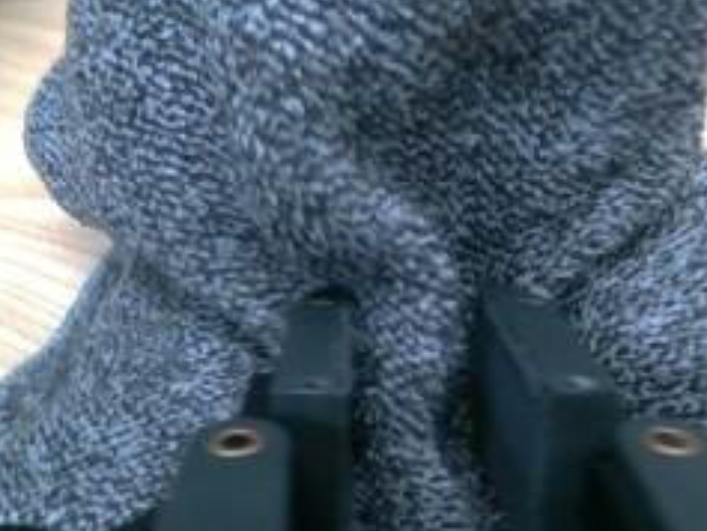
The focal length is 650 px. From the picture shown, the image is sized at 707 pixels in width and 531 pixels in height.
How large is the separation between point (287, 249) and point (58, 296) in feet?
0.297

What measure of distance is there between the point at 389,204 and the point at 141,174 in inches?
1.60

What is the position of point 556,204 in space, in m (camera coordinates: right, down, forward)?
(0.031, -0.009, 0.100)

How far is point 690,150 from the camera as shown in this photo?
0.105 metres

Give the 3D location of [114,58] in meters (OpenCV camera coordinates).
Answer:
(-0.036, -0.031, 0.100)

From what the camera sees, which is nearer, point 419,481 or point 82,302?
point 419,481

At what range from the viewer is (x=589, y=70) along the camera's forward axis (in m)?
0.094

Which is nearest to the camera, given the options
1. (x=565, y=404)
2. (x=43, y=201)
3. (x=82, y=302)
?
(x=565, y=404)

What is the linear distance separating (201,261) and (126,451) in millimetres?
32

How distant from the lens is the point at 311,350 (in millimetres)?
81

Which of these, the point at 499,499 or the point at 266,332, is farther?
the point at 266,332

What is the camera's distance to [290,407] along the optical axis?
0.070 meters

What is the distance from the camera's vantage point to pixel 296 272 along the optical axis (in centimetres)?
10.1

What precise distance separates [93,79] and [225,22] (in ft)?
0.085

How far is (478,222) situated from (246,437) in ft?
0.166

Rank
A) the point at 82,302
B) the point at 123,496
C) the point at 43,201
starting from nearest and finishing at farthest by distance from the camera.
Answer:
the point at 123,496, the point at 82,302, the point at 43,201

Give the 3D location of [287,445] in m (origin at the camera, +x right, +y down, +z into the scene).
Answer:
(-0.007, 0.019, 0.066)

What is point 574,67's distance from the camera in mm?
93

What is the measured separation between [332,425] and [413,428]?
0.81 inches

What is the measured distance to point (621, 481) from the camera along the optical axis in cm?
6.3

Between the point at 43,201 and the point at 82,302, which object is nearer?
the point at 82,302

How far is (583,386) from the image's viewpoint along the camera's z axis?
0.070 metres

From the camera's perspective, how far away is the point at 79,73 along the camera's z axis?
10.3 centimetres
